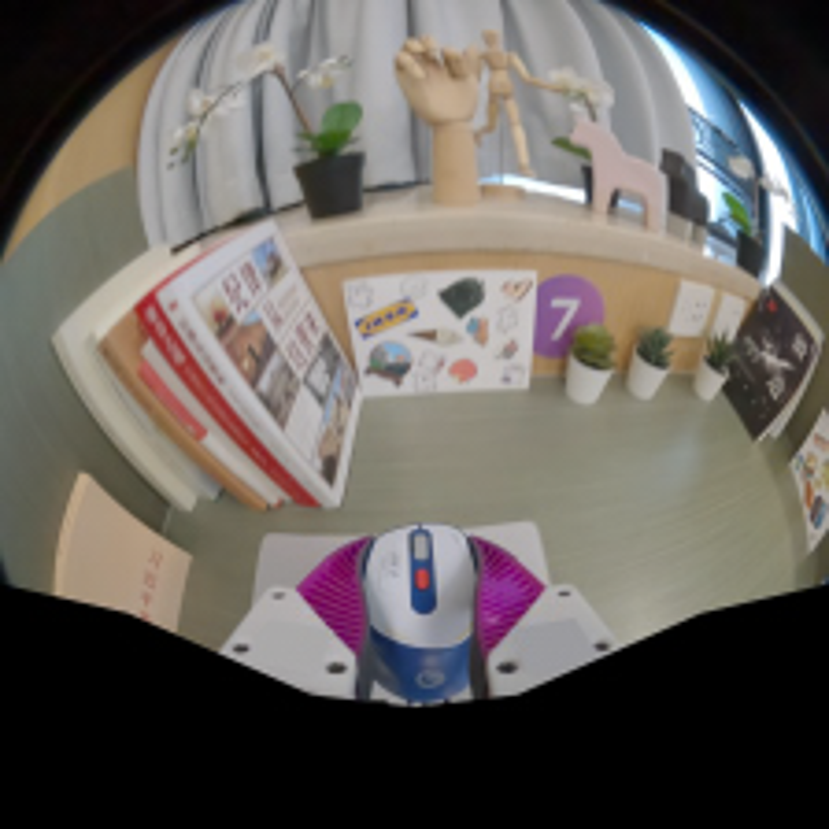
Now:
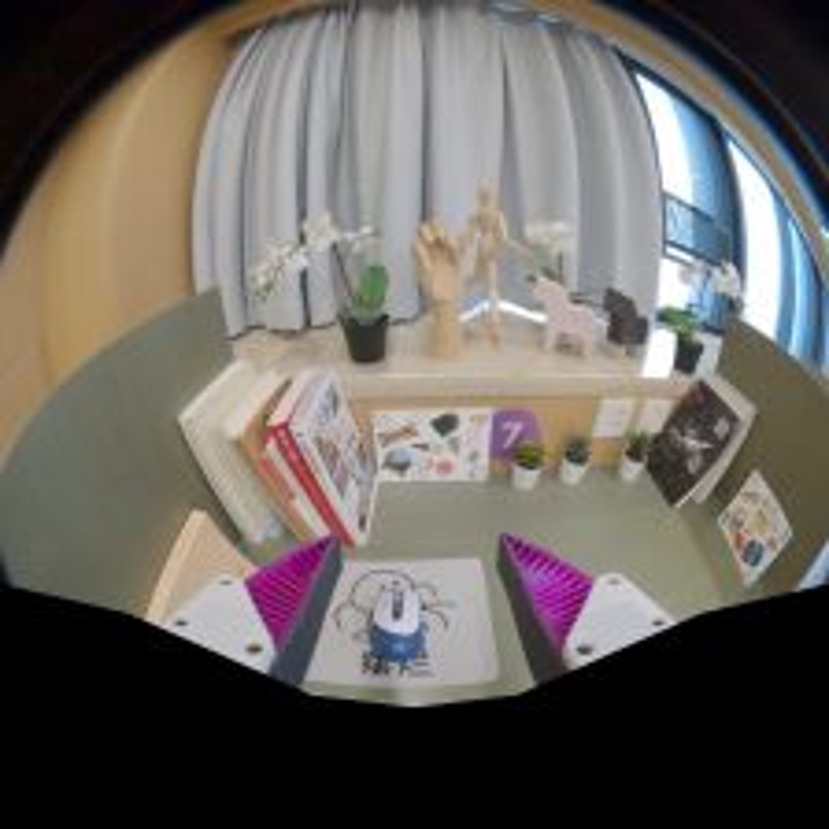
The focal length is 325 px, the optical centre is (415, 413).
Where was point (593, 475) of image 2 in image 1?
[669, 389]
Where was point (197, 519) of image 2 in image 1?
[81, 485]
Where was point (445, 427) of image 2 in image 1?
[464, 302]
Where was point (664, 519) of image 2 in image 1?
[747, 458]
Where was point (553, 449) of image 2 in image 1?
[621, 345]
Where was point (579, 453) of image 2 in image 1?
[659, 351]
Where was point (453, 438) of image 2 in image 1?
[476, 320]
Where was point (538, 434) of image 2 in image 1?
[602, 320]
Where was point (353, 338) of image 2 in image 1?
[310, 183]
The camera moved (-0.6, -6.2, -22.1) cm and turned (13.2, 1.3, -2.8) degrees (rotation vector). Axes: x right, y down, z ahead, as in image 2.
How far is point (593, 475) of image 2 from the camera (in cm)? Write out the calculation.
Same point in image 1: (669, 389)
Lens distortion: too large to triangulate
Depth ≈ 60.1 cm
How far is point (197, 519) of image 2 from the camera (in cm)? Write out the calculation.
Same point in image 1: (81, 485)
Lens distortion: too large to triangulate
Depth ≈ 34.6 cm
